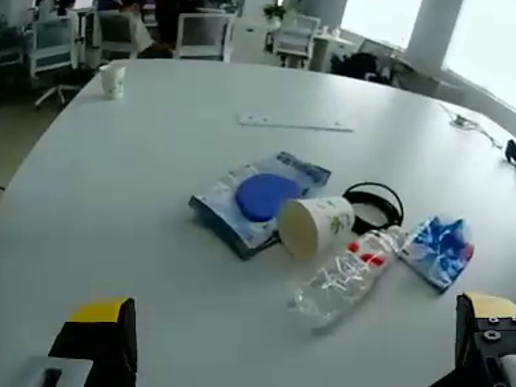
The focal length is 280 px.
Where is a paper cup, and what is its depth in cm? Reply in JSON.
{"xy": [315, 222], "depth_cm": 30.2}
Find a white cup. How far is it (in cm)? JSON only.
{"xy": [111, 72], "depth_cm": 55.6}
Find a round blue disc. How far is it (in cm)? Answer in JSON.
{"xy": [262, 193], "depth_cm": 40.4}
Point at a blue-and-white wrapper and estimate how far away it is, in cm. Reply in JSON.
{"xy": [434, 258], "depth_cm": 33.0}
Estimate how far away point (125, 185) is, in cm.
37.1
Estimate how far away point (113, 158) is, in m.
0.412
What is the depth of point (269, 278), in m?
0.303
